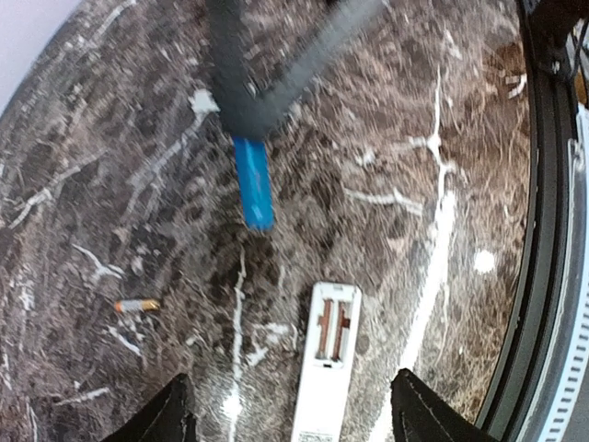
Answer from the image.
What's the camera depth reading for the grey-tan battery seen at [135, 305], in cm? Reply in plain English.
24.4 centimetres.
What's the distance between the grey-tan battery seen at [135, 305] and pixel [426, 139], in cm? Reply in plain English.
It's about 29.9 centimetres.
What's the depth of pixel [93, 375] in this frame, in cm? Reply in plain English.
The camera is 23.6 centimetres from pixel [93, 375].
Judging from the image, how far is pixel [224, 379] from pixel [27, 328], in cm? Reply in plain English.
Around 23.5 centimetres, point to point.
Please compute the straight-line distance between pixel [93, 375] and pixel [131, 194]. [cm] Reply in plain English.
It's about 17.9 centimetres.
